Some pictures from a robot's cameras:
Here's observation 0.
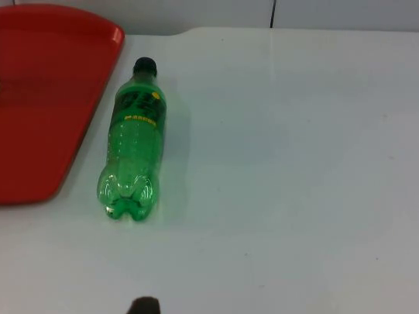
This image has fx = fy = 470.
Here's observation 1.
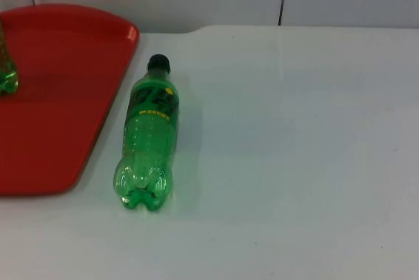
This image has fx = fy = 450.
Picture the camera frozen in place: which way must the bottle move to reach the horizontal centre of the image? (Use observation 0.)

right

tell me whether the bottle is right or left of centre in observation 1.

left

